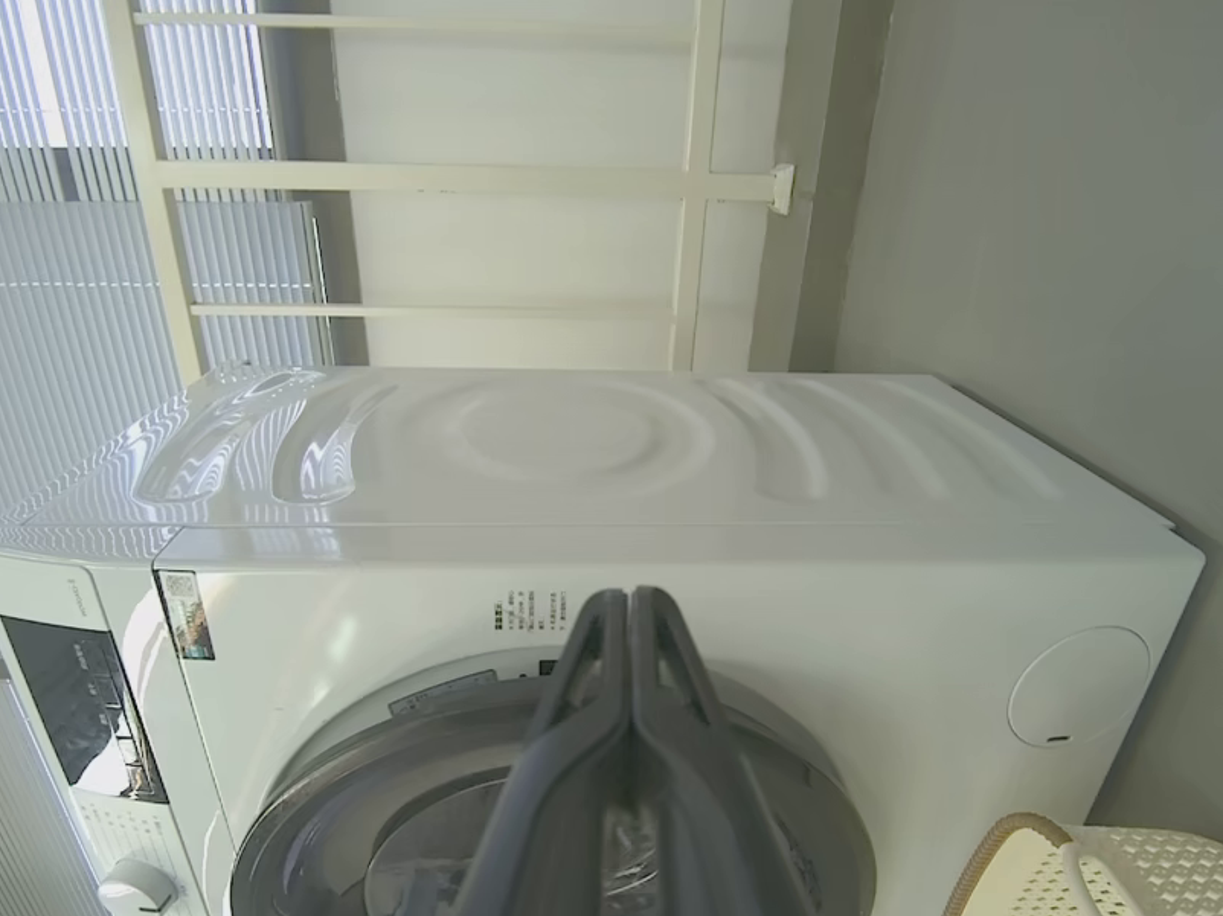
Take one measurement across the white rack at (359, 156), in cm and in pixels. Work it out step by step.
Physical size ~ 70.1 cm
Opposite edges: (133, 162), (711, 148)
Size in the image = sqrt((711 - 133)**2 + (162 - 148)**2) = 578 px
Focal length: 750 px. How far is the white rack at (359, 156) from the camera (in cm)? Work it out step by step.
Depth = focal length * physical size / size in the image = 750 * 70.1 / 578 = 91.0 cm
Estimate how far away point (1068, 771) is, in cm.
52.7
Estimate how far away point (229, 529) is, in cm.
44.1
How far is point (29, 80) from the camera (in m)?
0.91
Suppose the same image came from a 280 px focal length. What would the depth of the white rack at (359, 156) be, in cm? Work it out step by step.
Depth = focal length * physical size / size in the image = 280 * 70.1 / 578 = 34.0 cm
